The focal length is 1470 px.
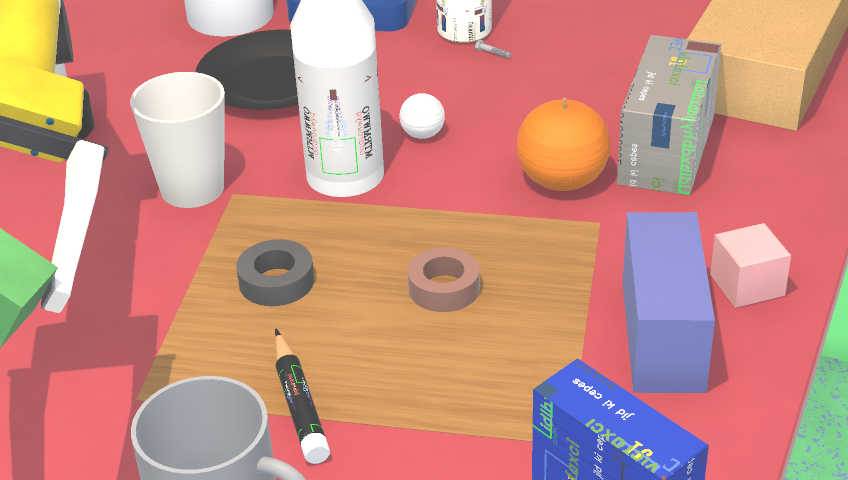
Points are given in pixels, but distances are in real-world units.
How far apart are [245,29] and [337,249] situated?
36.7 cm

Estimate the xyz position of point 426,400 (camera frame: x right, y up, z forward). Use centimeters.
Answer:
(0.2, -11.4, 104.0)

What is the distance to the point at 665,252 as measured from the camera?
1053mm

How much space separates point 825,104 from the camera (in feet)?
4.329

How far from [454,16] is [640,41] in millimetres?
182

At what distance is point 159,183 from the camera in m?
1.227

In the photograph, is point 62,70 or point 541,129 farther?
point 62,70

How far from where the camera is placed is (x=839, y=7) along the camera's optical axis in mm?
1343

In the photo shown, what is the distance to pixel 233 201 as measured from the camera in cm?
123.5

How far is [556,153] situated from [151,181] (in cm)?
35.1

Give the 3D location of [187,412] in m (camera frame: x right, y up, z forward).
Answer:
(-0.151, -0.110, 0.936)

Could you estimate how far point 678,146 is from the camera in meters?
1.192

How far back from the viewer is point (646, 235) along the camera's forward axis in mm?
1069

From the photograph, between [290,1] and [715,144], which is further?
[290,1]

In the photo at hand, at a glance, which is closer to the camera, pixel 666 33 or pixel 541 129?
pixel 541 129

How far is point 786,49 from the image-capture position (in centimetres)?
127.6

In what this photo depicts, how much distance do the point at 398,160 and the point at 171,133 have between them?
0.680 ft
